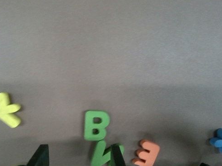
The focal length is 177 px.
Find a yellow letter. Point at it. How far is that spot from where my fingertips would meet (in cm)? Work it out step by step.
Where the fingertips would meet: pixel (79, 159), depth ≈ 16.4 cm
Yellow letter: pixel (4, 110), depth ≈ 17.3 cm
Ahead = object depth - fingertip depth = 17.3 - 16.4 = 0.9 cm
Right of the fingertips ≈ -7.4 cm
Down from the fingertips ≈ -4.6 cm
Distance = √(ahead² + right² + down²) = √(0.9² + (-7.4)² + (-4.6)²) = 8.8 cm
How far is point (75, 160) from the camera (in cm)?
19.1
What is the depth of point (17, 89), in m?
0.179
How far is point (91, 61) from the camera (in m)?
0.181
